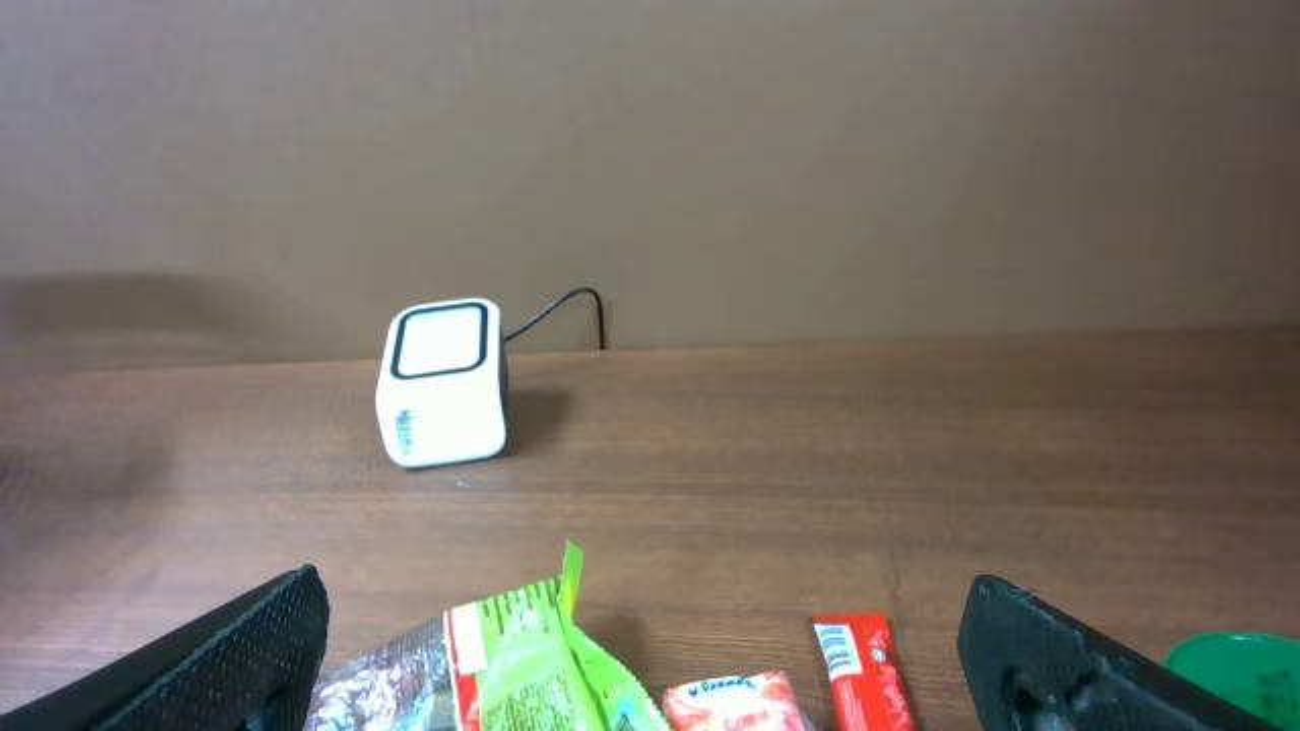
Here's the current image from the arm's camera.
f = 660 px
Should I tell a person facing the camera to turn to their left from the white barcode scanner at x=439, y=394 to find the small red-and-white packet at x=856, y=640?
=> Yes
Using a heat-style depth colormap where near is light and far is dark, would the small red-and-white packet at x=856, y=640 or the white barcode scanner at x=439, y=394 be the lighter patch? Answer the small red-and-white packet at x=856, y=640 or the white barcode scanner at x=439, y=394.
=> The small red-and-white packet
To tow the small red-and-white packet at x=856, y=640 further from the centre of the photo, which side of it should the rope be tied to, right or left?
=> Right
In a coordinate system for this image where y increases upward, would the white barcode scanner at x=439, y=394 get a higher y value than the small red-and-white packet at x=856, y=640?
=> Yes
